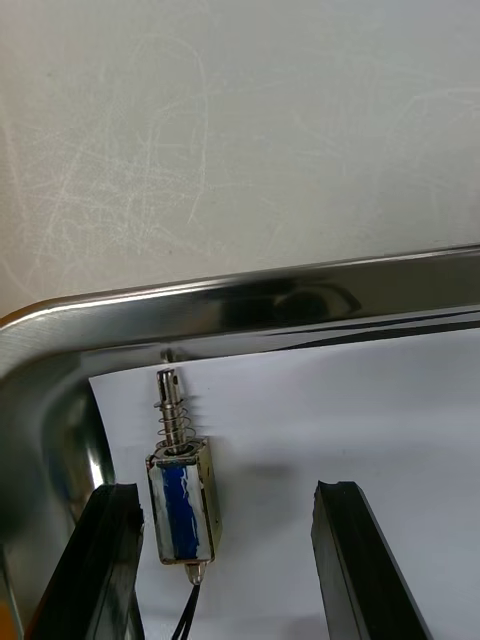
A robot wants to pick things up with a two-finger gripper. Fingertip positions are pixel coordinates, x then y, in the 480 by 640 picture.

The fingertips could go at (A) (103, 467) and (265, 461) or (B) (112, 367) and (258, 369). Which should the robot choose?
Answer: A

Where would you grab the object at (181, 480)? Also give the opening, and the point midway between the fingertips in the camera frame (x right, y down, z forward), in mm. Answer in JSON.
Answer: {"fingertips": [[117, 477], [251, 467]], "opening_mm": 40, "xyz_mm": [-14, 47, 114]}

